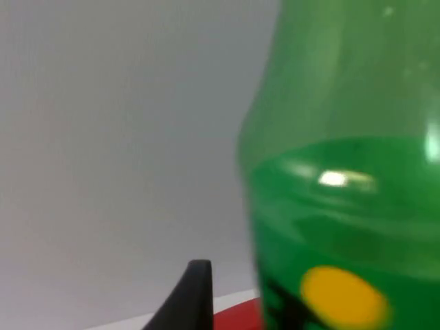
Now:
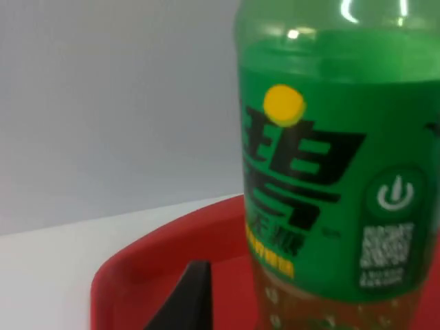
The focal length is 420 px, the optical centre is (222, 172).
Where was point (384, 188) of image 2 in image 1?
out of view
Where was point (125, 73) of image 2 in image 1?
[111, 162]
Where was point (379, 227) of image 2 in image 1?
out of view
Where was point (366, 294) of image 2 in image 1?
moved
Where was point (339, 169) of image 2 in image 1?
out of view
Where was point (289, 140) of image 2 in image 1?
moved
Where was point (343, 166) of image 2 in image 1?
moved
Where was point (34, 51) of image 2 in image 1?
[4, 142]
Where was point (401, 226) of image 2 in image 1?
out of view
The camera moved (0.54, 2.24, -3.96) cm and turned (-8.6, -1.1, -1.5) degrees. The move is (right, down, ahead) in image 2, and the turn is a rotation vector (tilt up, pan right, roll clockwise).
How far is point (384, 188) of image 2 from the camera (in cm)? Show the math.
In image 1: out of view, so can't triangulate
Depth ≈ 9.7 cm
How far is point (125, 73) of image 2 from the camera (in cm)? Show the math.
In image 1: (111, 162)
Lens distortion: small
With the camera's turn undone = (111, 162) rotated by (8.6, 1.1, 1.5) degrees = (119, 96)
Shift in y = 96 - 73 = 23 px
Pixels from centre = 96 - 172 = -76 px
Depth = (focal length * move down - pixels from centre * move ahead) / shift = (420 * 2.24 - (-76) * (-3.96)) / 23 = (940.8 - 300.96) / 23 = 639.84 / 23 = 27.8 cm
